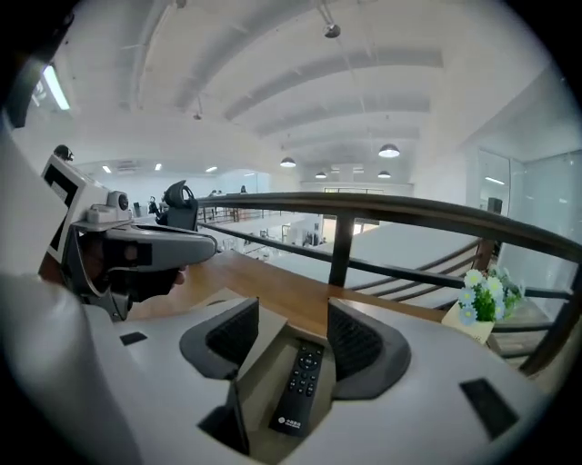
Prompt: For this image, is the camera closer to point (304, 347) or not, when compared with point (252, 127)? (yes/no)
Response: Yes.

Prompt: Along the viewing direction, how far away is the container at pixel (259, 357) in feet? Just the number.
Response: 0.5

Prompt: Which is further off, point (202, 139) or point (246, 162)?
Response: point (246, 162)

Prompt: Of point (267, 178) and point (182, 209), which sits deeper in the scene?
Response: point (267, 178)

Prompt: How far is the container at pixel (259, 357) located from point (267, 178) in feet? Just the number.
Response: 19.4

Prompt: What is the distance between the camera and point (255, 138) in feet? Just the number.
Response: 14.3

